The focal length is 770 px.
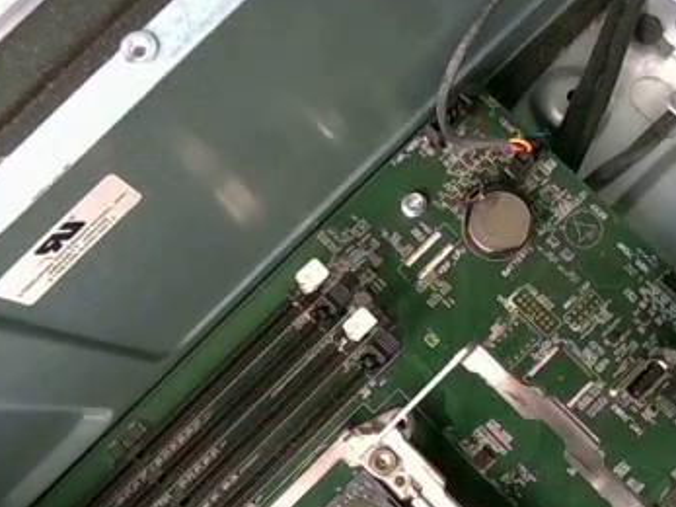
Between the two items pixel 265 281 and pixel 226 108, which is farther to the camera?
pixel 265 281

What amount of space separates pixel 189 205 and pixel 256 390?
0.287 ft

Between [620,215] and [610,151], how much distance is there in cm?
3.1

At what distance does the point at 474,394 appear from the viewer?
237 millimetres

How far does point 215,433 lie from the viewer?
9.45 inches

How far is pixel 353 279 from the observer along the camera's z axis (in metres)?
0.248

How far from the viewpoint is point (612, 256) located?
9.54 inches

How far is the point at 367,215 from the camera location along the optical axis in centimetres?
25.2

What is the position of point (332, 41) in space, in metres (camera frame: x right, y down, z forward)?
(-0.001, -0.043, 0.163)

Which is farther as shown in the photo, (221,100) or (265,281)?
(265,281)

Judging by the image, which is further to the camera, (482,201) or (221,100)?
(482,201)

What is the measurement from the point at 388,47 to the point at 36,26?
10.0cm

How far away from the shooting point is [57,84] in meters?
0.106

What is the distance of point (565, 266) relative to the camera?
0.243 m

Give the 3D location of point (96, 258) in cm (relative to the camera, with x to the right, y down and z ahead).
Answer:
(-4.8, 0.1, 15.6)

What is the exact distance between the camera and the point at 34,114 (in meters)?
0.105

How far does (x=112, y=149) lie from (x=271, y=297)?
0.121 m

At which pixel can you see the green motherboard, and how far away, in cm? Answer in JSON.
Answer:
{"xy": [575, 299], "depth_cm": 24.1}
